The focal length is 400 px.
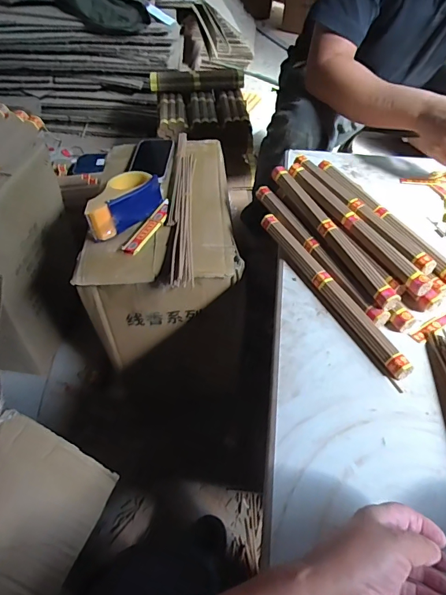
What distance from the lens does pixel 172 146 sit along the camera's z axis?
0.875m

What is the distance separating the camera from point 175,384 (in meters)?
0.895

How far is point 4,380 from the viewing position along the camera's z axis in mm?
850

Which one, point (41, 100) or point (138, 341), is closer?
point (138, 341)

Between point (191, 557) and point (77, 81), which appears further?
point (77, 81)

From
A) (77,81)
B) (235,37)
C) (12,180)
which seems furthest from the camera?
(235,37)

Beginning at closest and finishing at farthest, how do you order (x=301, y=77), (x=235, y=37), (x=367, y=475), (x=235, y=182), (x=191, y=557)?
(x=367, y=475) → (x=191, y=557) → (x=301, y=77) → (x=235, y=182) → (x=235, y=37)

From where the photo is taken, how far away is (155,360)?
0.904 meters

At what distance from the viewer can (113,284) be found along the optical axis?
2.118 ft

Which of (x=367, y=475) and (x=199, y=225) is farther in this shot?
(x=199, y=225)

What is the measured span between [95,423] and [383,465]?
660mm

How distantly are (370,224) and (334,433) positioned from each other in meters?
0.320

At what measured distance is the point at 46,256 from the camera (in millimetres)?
906

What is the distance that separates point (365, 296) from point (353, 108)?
44.5 centimetres

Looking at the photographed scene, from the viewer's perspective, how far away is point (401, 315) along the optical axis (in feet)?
1.684

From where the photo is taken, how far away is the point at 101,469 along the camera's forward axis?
19.54 inches

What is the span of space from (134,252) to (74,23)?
1.243m

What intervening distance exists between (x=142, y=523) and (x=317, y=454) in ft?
1.647

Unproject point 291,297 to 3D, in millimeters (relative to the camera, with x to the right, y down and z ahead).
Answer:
(96, 0, 565)

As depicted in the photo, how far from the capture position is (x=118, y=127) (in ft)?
5.423

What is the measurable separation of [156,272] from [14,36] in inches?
53.61

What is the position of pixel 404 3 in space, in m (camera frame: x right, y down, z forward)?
(0.355, -0.575, 0.788)

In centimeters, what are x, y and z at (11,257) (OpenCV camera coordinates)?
(-41.2, -7.8, 78.6)
